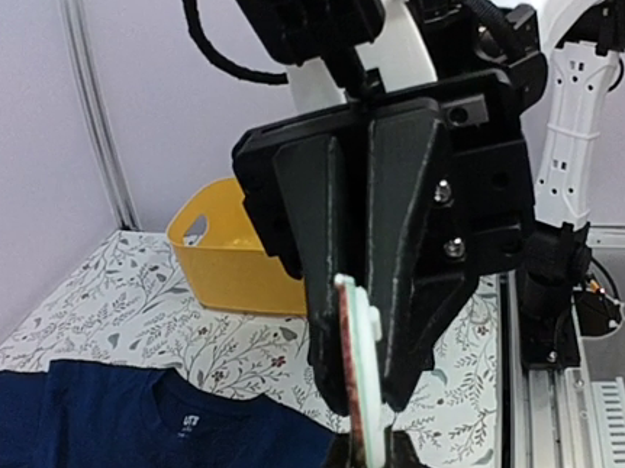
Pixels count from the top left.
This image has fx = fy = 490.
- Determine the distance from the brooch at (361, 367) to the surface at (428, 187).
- around 6.0cm
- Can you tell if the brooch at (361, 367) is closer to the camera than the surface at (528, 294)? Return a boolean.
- true
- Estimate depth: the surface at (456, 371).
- around 52.8cm
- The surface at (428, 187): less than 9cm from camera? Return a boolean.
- false
